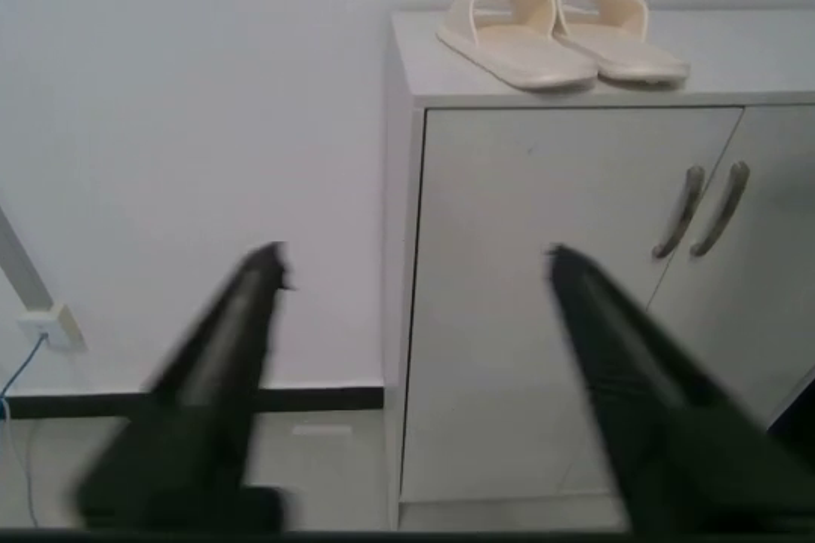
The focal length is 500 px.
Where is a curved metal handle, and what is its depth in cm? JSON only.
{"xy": [690, 196], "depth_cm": 35.9}
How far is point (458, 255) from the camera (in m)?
0.383
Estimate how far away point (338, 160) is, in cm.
58.9
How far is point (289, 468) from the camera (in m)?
0.801
